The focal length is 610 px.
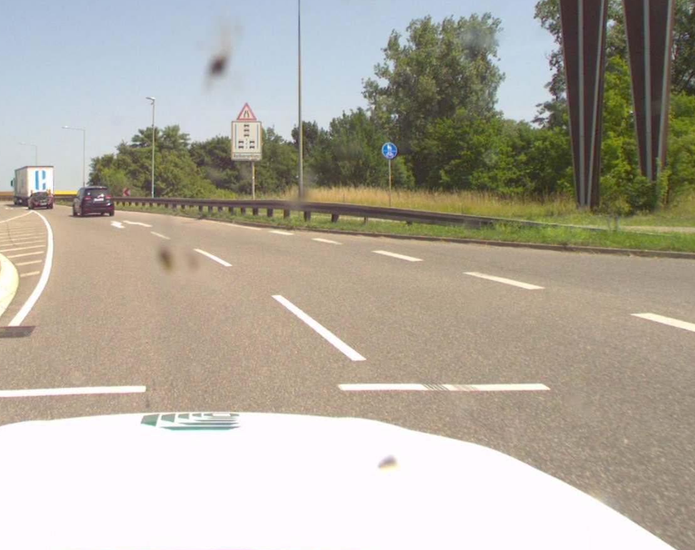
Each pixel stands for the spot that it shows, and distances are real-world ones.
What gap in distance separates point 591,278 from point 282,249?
18.5 ft

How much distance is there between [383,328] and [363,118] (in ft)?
213

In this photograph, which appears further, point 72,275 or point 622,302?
point 72,275

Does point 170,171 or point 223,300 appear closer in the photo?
point 223,300

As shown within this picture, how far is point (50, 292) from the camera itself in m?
8.03

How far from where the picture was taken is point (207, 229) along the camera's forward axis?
736 inches

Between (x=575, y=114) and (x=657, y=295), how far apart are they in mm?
18556

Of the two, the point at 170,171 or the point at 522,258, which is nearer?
the point at 522,258

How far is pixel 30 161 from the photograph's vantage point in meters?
51.6

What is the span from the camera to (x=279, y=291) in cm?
835

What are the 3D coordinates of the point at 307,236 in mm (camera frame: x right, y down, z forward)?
(-1123, -982, 15916)

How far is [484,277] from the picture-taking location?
31.9 ft

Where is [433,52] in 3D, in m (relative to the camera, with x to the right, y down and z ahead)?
(9.69, -26.29, 75.14)

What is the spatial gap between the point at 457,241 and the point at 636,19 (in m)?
15.5

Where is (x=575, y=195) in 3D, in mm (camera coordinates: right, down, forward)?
(8681, -3352, 27665)

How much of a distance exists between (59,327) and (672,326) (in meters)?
6.07

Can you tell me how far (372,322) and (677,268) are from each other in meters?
6.11

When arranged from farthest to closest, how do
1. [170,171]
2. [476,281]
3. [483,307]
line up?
[170,171] → [476,281] → [483,307]

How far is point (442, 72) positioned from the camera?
3055 inches

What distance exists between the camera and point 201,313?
691cm

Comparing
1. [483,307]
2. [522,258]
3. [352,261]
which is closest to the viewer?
[483,307]

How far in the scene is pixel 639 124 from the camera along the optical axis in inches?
972

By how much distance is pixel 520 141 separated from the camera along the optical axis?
6677cm
